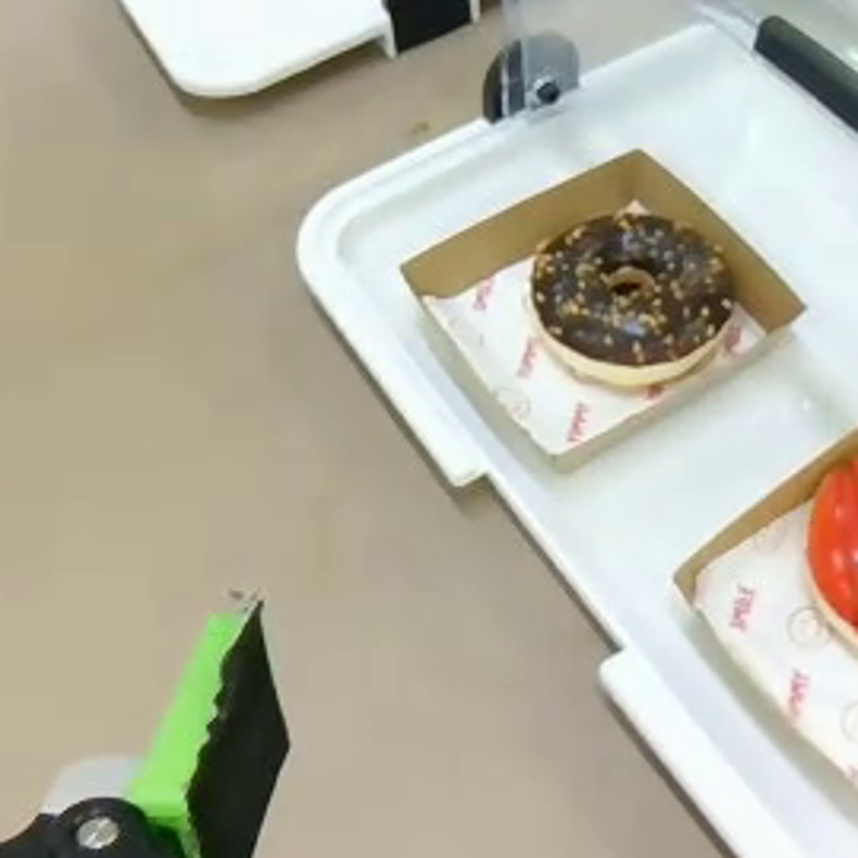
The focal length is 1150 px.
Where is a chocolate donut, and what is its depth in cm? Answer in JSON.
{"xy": [630, 293], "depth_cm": 52.3}
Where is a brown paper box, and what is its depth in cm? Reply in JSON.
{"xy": [503, 239], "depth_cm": 55.2}
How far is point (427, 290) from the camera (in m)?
0.540
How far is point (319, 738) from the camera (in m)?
0.429
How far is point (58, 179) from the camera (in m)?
0.621
